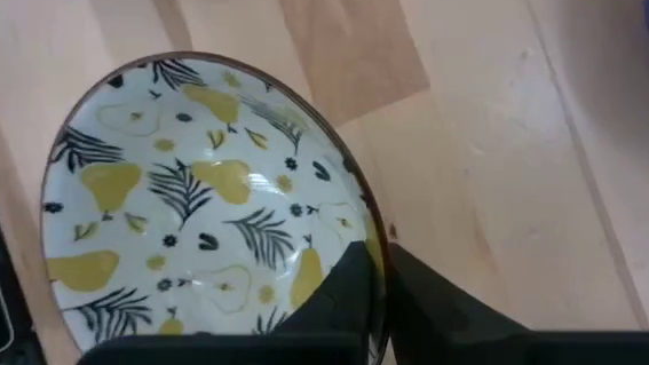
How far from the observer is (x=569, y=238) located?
0.418 ft

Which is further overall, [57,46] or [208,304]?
[57,46]

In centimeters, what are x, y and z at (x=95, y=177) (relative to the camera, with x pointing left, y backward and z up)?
(8.7, -14.5, 0.2)

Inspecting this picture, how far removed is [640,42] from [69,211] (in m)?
0.21

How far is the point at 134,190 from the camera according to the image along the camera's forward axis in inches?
5.93

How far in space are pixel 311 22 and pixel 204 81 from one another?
5.0 cm

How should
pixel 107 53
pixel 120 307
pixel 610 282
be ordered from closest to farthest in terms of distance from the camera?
1. pixel 610 282
2. pixel 120 307
3. pixel 107 53

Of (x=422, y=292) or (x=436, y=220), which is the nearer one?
(x=422, y=292)

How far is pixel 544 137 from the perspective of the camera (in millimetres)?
128

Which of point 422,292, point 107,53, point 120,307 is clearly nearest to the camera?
point 422,292

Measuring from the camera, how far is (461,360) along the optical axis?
0.05 metres

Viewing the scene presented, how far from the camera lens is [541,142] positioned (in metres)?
0.13

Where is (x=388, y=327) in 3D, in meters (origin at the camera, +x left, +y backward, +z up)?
(-0.016, -0.093, -0.037)

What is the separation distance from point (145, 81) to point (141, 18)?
0.183 feet

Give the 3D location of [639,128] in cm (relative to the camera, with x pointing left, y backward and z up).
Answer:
(-10.7, -12.1, 1.8)

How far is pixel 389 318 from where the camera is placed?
92 mm

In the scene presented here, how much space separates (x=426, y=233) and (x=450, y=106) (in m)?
0.05

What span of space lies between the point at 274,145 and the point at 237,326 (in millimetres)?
72

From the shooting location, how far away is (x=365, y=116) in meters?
0.14

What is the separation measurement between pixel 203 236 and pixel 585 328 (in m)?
0.15

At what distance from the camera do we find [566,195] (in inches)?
5.01

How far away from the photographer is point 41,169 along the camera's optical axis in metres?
0.18

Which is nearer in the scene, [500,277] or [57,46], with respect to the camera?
[500,277]
